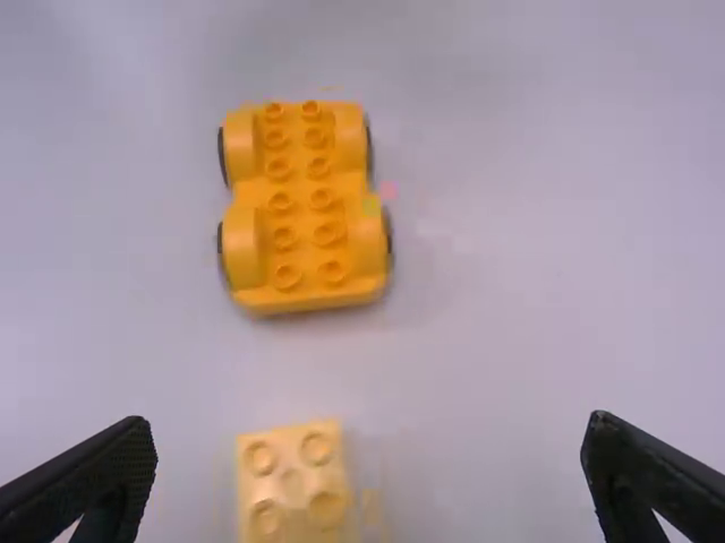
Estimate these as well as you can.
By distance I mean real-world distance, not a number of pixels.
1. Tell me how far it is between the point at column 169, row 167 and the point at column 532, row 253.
About 16.6 cm.
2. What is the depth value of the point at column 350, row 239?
About 15.6 cm.
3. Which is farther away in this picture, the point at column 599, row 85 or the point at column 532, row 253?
The point at column 599, row 85.
